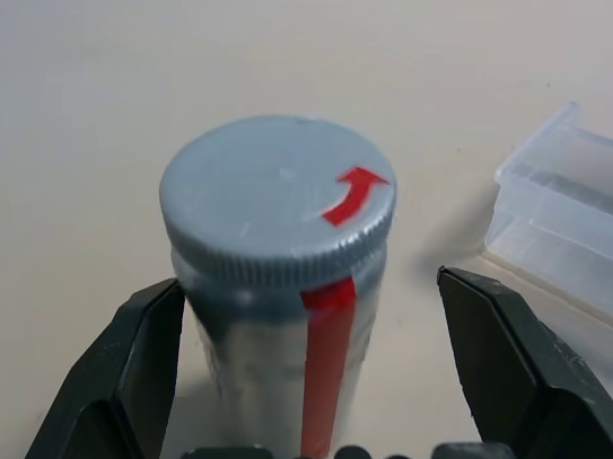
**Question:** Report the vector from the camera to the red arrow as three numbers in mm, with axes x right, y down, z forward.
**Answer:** 18, -21, 98

